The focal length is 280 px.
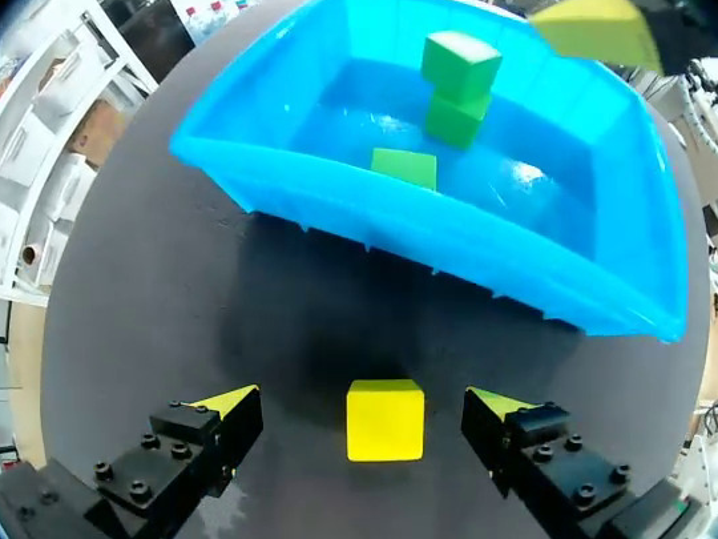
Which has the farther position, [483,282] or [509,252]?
[483,282]

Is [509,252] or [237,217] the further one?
[237,217]

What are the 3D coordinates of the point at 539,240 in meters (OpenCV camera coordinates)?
(0.050, -0.009, 0.066)

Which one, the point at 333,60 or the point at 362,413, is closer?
the point at 362,413

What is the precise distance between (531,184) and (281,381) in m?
0.186

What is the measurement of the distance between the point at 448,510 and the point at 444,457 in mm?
39

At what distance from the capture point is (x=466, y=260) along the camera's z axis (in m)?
0.106

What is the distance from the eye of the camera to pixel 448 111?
128 mm

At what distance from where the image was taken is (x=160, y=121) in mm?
182

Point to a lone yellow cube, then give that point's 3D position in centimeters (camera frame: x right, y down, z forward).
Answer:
(384, 418), at (1.0, 5.7, 9.6)

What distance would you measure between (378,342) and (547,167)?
0.526 ft

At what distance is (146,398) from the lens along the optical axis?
127 millimetres

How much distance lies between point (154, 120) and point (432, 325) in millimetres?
290

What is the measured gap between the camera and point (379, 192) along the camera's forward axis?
74 millimetres

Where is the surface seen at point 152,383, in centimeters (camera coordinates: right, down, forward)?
(-13.1, 6.9, 13.0)

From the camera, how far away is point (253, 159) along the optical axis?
0.257 feet

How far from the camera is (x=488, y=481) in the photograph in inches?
4.35

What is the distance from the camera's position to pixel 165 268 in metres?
0.147
